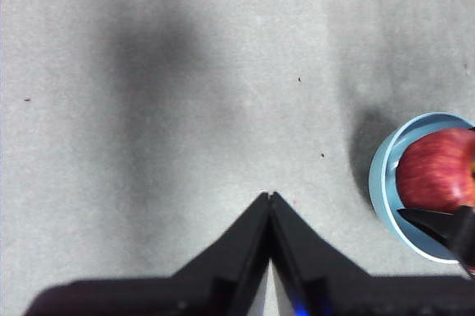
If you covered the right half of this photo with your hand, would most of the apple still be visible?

no

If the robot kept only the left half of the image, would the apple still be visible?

no

